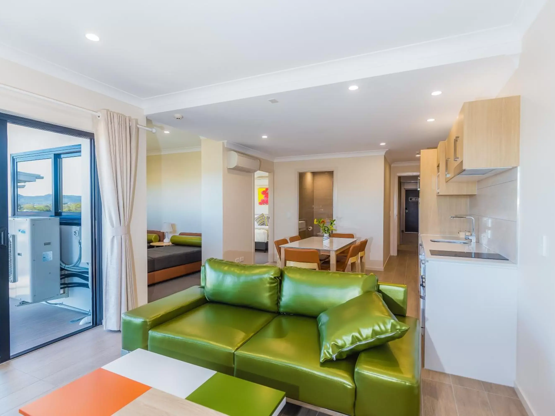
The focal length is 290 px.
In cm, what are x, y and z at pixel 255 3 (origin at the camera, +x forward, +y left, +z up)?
(189, 14, 133)

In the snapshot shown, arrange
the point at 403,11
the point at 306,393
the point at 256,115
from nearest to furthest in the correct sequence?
the point at 306,393
the point at 403,11
the point at 256,115

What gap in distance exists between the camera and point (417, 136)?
4925mm

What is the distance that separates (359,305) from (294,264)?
2.36 metres

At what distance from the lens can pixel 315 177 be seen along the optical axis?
753 cm

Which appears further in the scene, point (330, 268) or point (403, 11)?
point (330, 268)

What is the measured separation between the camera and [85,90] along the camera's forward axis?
10.0 ft

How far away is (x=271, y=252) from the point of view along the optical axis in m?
6.95

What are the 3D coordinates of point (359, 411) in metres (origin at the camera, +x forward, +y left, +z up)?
(1.58, -0.44, -1.10)

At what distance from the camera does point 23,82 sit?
2579mm

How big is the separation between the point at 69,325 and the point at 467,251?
4.33m

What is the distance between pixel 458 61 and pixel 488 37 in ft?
0.77

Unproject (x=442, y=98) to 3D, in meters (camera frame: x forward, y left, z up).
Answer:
(3.18, -1.80, 1.19)

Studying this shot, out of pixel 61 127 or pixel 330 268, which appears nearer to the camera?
pixel 61 127

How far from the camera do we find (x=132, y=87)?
3266 mm

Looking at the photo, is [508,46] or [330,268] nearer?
[508,46]

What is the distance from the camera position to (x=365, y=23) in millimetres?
2119

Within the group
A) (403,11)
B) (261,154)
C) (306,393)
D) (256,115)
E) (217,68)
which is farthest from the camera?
(261,154)

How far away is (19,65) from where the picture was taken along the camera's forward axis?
2544 millimetres

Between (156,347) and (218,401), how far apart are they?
37.6 inches

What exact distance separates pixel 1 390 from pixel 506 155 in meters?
4.22

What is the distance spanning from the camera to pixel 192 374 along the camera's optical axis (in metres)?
1.64

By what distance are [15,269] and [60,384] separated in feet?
5.36
